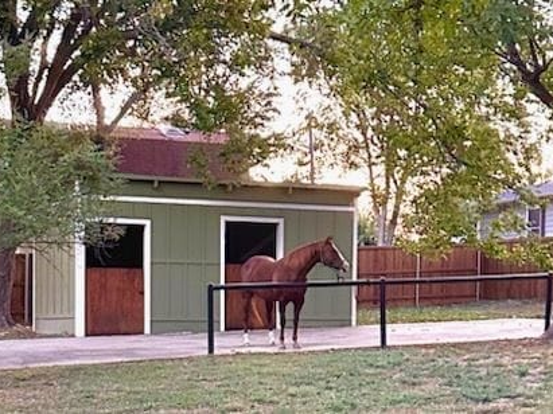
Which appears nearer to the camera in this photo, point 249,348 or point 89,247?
point 249,348

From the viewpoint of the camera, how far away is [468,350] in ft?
32.9

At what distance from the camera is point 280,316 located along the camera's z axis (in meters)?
11.5

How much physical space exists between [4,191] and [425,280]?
204 inches

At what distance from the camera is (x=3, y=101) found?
9713 millimetres

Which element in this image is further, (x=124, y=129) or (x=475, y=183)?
(x=124, y=129)

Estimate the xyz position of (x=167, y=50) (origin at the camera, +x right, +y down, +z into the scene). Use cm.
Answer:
(-147, -212, 1275)

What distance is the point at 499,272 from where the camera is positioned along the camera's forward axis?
940 inches

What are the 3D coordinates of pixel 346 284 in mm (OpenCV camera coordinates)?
(808, 893, 10780)

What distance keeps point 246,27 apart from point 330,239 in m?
3.79

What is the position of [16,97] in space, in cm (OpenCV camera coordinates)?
(-395, -167, 1441)

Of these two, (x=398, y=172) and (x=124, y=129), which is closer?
(x=398, y=172)

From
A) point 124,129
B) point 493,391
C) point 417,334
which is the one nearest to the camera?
point 493,391

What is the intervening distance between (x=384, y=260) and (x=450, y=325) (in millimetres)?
8486

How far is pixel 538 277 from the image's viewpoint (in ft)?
37.2

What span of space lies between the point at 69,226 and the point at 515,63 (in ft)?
16.8

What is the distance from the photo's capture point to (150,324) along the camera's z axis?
15029 mm

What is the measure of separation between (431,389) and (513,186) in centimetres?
506

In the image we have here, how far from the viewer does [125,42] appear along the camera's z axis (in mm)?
13392

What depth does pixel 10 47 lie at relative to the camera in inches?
397

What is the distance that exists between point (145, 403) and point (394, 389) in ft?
6.39

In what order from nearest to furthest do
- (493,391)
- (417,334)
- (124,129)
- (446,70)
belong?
1. (493,391)
2. (446,70)
3. (417,334)
4. (124,129)

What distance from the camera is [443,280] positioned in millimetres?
11074
